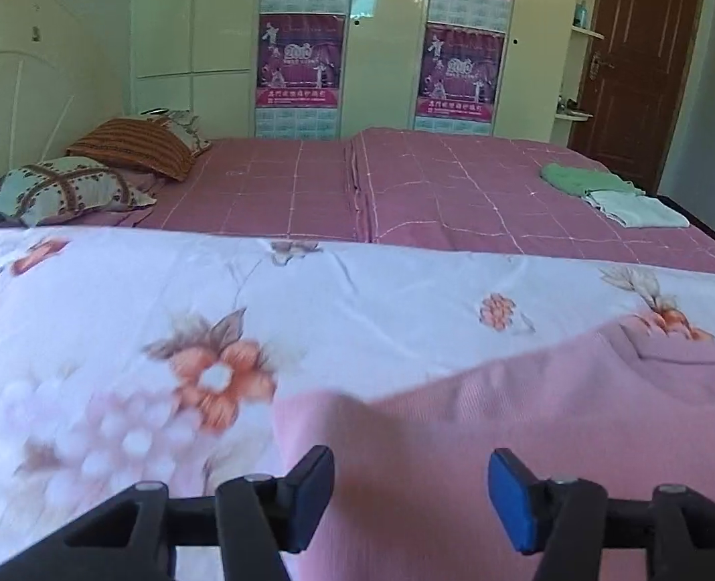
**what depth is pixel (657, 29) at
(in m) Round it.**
2.4 meters.

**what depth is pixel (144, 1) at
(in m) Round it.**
1.8 meters.

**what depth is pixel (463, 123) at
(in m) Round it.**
2.3 meters.

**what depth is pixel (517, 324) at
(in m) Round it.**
0.3 meters.

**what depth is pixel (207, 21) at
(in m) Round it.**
1.9 meters.

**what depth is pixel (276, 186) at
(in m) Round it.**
1.3 meters.

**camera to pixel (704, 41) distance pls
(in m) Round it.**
2.4 meters.

